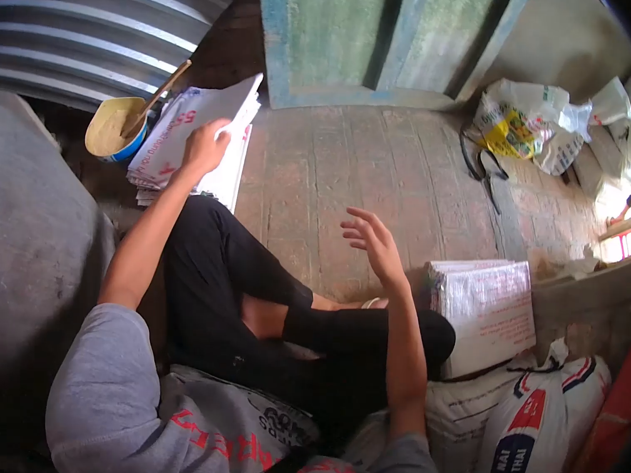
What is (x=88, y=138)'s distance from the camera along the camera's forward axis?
500 millimetres

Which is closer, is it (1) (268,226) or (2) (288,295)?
(2) (288,295)

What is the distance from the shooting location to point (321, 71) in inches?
26.26

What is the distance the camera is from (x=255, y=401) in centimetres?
37.1

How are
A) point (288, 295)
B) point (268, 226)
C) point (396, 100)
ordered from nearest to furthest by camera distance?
point (288, 295)
point (268, 226)
point (396, 100)

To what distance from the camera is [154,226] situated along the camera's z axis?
328 millimetres

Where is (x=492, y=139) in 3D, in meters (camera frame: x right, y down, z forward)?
(0.697, -0.373, 0.764)

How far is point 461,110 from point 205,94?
3.161 feet

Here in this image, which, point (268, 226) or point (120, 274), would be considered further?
point (268, 226)

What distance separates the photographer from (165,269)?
1.425 feet

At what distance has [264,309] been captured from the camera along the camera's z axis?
0.510 m

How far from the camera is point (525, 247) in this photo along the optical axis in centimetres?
70.9

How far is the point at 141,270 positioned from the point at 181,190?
14.6 cm

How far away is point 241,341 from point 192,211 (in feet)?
0.875

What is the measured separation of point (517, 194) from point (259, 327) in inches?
40.49

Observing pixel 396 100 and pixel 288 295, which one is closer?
pixel 288 295

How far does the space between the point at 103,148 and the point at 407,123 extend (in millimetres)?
1015

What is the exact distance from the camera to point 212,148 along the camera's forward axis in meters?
0.414

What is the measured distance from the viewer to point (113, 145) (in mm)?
544

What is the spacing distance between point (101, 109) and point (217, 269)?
0.641m

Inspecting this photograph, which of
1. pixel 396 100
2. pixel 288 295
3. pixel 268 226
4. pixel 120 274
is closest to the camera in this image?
pixel 120 274

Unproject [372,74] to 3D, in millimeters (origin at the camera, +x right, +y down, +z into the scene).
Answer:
(194, -517, 688)

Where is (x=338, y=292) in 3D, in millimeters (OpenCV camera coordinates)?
(60, 145, 650)
